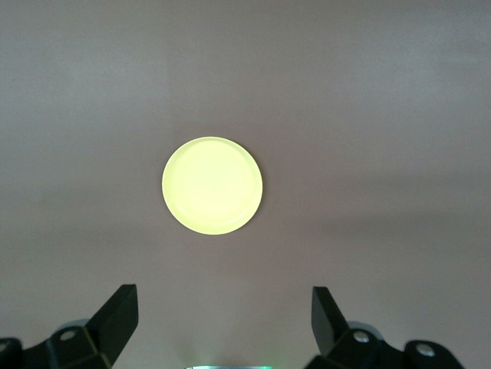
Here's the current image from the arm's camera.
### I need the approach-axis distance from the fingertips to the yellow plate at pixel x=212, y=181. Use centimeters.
40.2 centimeters

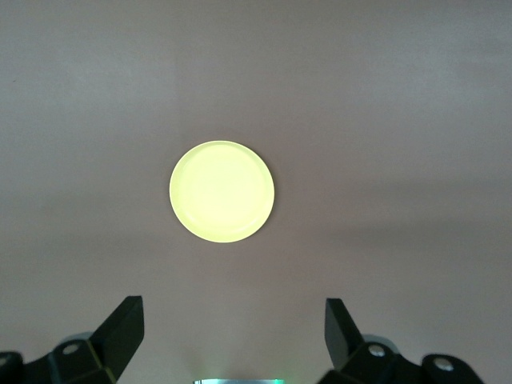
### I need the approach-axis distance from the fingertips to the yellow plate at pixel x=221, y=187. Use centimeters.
40.1 centimeters

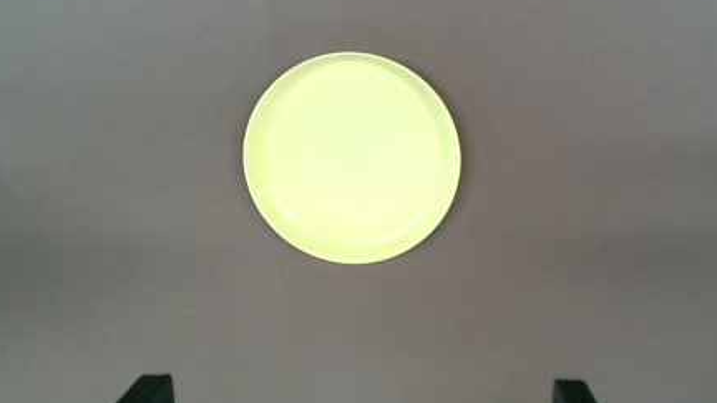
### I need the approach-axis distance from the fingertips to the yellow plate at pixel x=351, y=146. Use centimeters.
40.2 centimeters

